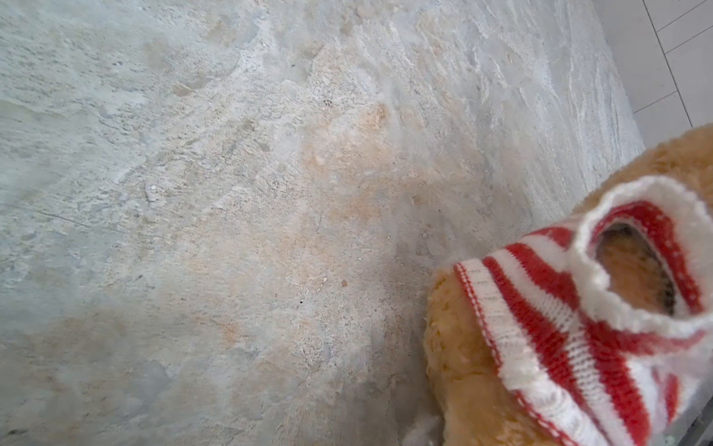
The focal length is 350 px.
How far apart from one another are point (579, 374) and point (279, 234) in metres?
0.138

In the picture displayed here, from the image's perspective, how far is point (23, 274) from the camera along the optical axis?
11.5 cm

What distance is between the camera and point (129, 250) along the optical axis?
137 millimetres

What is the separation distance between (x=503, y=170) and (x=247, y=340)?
265mm

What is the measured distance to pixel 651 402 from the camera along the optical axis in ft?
0.428

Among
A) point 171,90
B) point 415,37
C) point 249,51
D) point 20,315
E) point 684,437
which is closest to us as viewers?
point 20,315

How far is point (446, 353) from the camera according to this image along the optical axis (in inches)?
6.53

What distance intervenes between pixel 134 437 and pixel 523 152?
0.364 metres

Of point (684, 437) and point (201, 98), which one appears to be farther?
point (684, 437)

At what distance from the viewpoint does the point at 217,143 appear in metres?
0.175

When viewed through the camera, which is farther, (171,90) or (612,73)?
(612,73)

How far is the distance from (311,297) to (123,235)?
8.8 cm

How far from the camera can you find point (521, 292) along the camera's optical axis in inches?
6.01

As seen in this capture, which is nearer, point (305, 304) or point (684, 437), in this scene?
point (305, 304)

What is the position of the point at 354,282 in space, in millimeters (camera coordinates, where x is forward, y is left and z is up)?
(195, 2, -32)

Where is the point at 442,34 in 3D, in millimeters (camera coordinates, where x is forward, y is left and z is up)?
(335, -74, 152)

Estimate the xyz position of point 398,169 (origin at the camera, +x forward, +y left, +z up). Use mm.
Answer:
(247, -27, 32)

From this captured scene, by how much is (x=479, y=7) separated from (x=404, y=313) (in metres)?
0.327

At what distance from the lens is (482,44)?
0.375m

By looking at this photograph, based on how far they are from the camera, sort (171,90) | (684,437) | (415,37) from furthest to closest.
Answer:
1. (684,437)
2. (415,37)
3. (171,90)

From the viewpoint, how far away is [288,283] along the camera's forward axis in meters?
0.172

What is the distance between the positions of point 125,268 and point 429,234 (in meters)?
0.179

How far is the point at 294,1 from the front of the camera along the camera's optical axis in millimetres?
239
